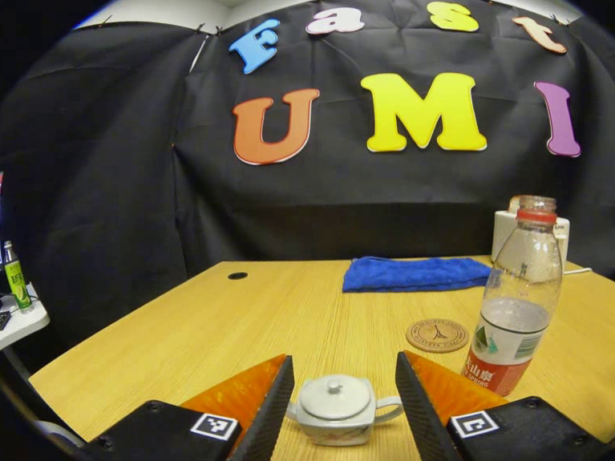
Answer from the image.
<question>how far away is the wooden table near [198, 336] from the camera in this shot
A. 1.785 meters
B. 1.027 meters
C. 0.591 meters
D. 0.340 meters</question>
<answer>D.</answer>
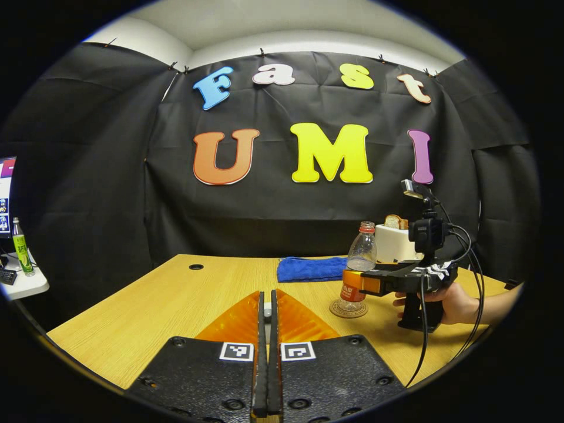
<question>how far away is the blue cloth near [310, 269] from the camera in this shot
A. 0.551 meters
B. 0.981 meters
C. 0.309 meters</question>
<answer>A.</answer>
